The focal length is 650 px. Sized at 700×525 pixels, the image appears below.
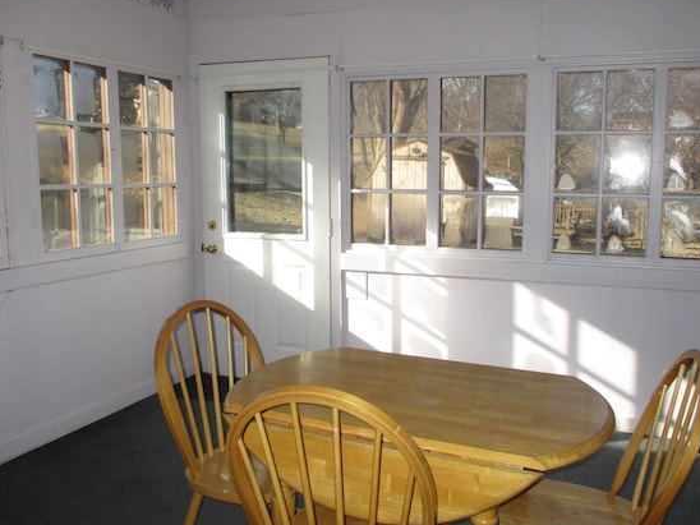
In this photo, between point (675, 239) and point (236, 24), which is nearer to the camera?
point (675, 239)

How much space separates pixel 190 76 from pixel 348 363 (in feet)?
8.50

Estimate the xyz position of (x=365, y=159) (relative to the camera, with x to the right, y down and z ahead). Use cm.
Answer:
(9, -61, 379)

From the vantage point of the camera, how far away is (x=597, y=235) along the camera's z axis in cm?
341

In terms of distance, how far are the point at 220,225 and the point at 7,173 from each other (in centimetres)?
140

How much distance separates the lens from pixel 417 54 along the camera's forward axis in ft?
11.7

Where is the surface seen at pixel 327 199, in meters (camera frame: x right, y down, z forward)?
(-0.13, -0.37, 3.85)

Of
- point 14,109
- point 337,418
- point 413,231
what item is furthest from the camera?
point 413,231

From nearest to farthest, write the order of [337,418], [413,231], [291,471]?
[337,418] < [291,471] < [413,231]

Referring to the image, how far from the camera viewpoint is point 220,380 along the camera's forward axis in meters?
4.24

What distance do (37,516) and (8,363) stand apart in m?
0.77

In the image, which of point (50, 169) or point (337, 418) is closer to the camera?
point (337, 418)

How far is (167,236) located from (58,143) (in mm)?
924

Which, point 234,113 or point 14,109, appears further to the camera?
point 234,113

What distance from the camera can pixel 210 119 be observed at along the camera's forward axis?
13.3 ft

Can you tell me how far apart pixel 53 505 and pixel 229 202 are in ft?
6.70

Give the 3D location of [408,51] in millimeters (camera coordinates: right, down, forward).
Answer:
(325, -1179, 3578)

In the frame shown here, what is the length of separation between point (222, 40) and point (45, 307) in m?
1.91

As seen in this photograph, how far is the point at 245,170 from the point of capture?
4.07 meters

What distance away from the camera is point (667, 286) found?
3246mm

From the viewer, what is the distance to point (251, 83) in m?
3.95

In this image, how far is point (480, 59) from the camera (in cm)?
343

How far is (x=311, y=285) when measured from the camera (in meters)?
3.95
